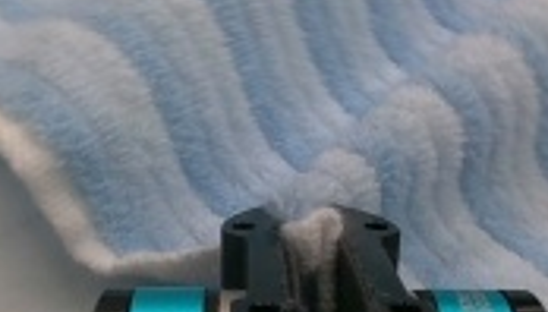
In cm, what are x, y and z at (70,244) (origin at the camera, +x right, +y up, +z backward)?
(-3.1, -1.3, -10.1)

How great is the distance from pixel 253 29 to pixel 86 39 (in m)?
0.034

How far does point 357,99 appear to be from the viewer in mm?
138

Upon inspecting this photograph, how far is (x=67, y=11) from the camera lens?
0.417 ft

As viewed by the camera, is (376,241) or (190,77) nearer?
(376,241)

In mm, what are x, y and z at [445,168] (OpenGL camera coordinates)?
(31, -3, -127)

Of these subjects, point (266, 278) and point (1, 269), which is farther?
point (1, 269)

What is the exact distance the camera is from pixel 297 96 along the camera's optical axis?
13.4 centimetres

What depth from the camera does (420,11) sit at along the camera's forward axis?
6.53 inches

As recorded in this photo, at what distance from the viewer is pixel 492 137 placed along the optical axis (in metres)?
0.135

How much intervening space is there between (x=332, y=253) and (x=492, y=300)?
0.073 feet

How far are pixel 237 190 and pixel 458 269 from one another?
0.039m

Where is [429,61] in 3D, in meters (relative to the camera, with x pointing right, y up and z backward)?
(0.033, 0.019, -0.149)

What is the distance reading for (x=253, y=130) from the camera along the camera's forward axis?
0.408 feet

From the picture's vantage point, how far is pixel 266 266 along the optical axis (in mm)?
85

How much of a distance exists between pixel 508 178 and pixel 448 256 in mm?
26

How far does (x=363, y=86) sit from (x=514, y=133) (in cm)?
3.1

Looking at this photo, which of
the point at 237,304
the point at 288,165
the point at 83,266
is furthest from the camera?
the point at 288,165

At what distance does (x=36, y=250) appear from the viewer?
0.357 feet

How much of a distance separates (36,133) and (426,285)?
0.066 m

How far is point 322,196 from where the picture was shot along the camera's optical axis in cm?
11.2

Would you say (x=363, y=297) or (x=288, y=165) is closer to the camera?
(x=363, y=297)

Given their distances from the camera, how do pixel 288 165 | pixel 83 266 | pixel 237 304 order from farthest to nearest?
pixel 288 165
pixel 83 266
pixel 237 304
